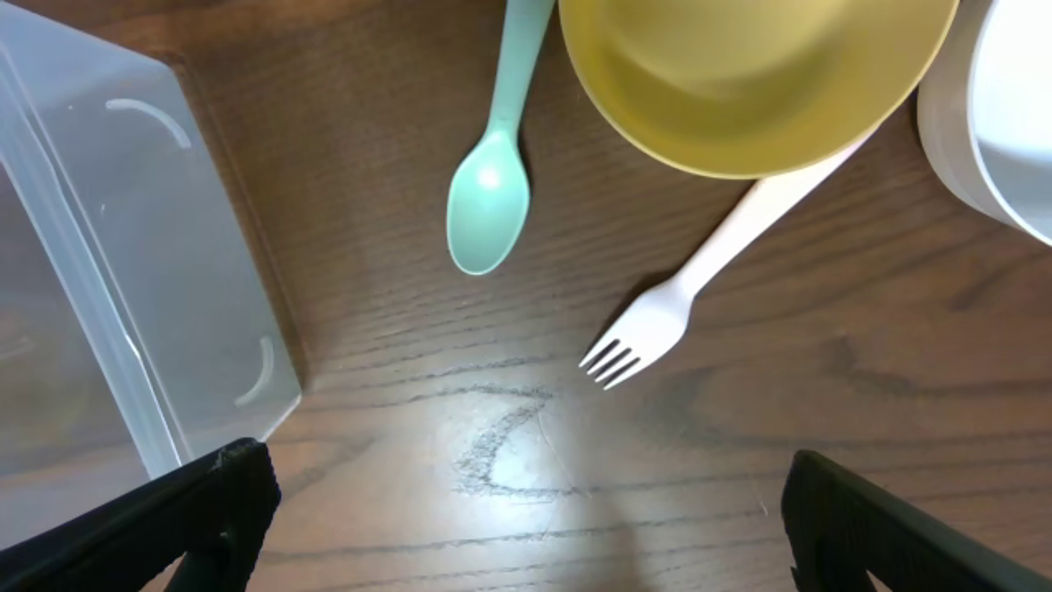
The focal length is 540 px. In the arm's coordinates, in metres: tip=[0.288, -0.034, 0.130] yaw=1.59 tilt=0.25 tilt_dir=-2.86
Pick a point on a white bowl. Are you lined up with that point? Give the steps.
White bowl: pixel (1003, 84)
Where the gripper would land: (544, 311)
Gap right in the image ≈ 0.172 m
Gap up in the image ≈ 0.093 m
Image right, in the arm's axes = (cos(yaw), sin(yaw)) = (cos(1.59), sin(1.59)) = (-0.019, 1.000)
Image up, in the arm's axes = (-sin(yaw), cos(yaw)) = (-1.000, -0.019)
Move = gap right × image right + gap up × image up = 0.172 × (-0.019, 1.000) + 0.093 × (-1.000, -0.019) = (-0.096, 0.170) m
New position = tip + move = (0.288, -0.034) + (-0.096, 0.170) = (0.192, 0.136) m
Distance to move = √((-0.096)² + 0.170²) = 0.195 m
Lined up (within 0.02 m)? 0.195 ≥ 0.02, so no
